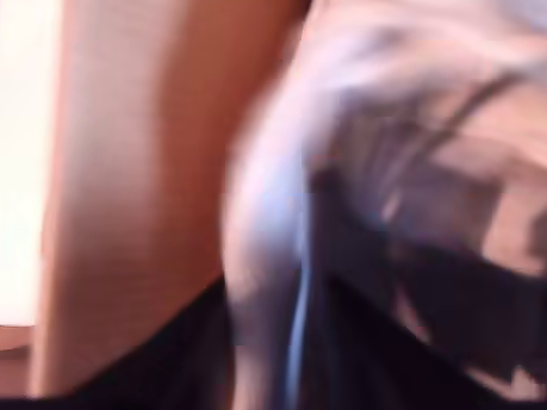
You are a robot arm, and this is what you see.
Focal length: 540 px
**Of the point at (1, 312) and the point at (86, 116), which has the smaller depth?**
Should be the point at (86, 116).

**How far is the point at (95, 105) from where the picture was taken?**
Its depth is about 4.9in.

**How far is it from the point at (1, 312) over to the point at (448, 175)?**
That's roughly 11.0in.

